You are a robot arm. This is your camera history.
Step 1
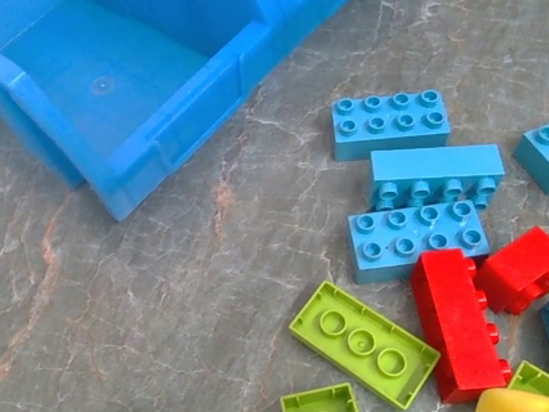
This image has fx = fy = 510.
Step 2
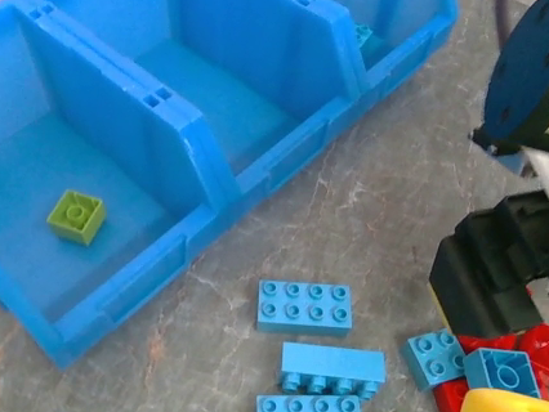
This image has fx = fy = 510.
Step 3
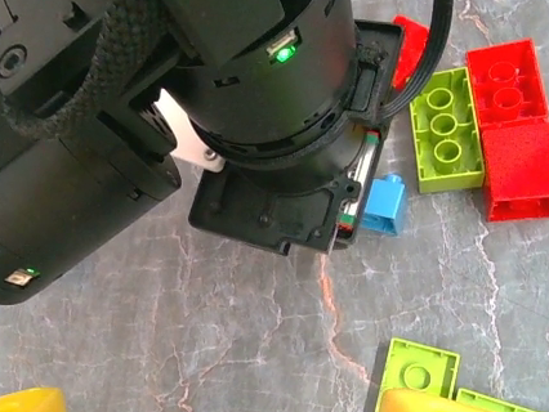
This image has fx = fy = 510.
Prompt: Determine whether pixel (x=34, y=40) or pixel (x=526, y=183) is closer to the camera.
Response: pixel (x=34, y=40)

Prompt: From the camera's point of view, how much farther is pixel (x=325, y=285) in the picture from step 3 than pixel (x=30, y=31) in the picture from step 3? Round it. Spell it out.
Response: eight inches

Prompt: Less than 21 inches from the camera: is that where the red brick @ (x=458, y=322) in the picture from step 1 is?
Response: yes

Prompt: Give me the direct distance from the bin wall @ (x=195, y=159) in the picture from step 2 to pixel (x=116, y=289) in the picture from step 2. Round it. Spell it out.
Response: four inches

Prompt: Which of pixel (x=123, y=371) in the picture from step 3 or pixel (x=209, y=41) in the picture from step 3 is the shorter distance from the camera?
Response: pixel (x=209, y=41) in the picture from step 3

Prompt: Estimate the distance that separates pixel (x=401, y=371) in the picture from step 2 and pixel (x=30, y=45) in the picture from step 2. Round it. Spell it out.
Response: fifteen inches

